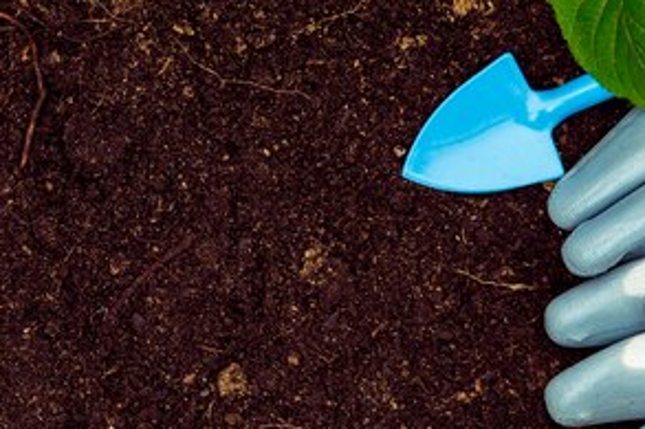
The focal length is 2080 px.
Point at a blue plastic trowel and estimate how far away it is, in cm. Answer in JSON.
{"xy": [496, 133], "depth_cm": 79.6}
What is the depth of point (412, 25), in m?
0.805
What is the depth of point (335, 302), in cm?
80.4
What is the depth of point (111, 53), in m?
0.805
